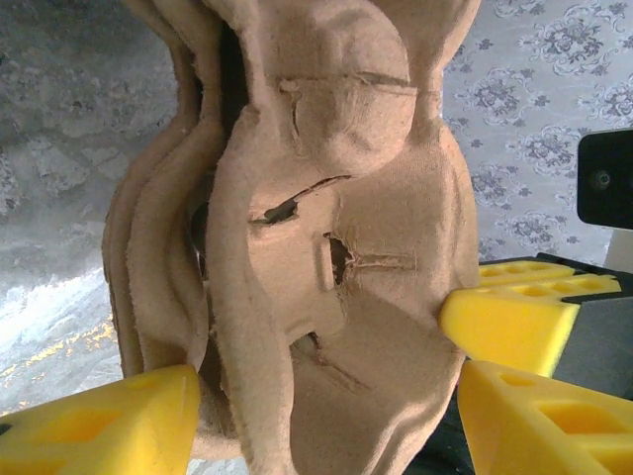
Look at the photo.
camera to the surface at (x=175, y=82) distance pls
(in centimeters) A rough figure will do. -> 16
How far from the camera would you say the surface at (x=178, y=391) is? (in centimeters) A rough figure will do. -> 8
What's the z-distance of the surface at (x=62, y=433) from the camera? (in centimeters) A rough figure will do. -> 7
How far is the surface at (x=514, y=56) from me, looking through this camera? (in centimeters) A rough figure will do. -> 41
